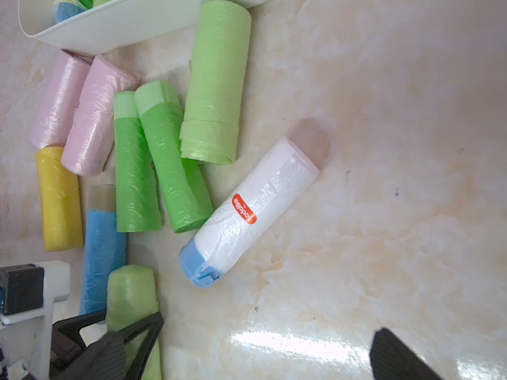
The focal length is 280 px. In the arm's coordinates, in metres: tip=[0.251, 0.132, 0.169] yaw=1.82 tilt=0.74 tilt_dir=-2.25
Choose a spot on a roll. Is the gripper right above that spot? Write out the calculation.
Roll: pixel (135, 296)
Going straight down, the gripper lands at: (334, 273)
Gap right in the image: about -0.194 m
Gap up in the image: about -0.033 m
Image right, in the arm's axes = (cos(yaw), sin(yaw)) = (cos(1.82), sin(1.82)) = (-0.247, 0.969)
Image up, in the arm's axes = (-sin(yaw), cos(yaw)) = (-0.969, -0.247)
Move = gap right * image right + gap up * image up = -0.194 * (-0.247, 0.969) + (-0.033) * (-0.969, -0.247) = (0.080, -0.180) m
New position = tip + move = (0.251, 0.132) + (0.080, -0.180) = (0.331, -0.048) m
Length of the move = sqrt(0.080^2 + (-0.180)^2) = 0.197 m
Lined up (within 0.02 m)? 0.197 >= 0.02, so no
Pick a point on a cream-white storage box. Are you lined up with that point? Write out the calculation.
Cream-white storage box: pixel (170, 5)
Going straight down, the gripper lands at: (334, 273)
Gap right in the image: about -0.134 m
Gap up in the image: about 0.232 m
Image right, in the arm's axes = (cos(yaw), sin(yaw)) = (cos(1.82), sin(1.82)) = (-0.247, 0.969)
Image up, in the arm's axes = (-sin(yaw), cos(yaw)) = (-0.969, -0.247)
Move = gap right * image right + gap up * image up = -0.134 * (-0.247, 0.969) + 0.232 * (-0.969, -0.247) = (-0.192, -0.187) m
New position = tip + move = (0.251, 0.132) + (-0.192, -0.187) = (0.059, -0.055) m
Length of the move = sqrt((-0.192)^2 + (-0.187)^2) = 0.268 m
Lined up (within 0.02 m)? 0.268 >= 0.02, so no
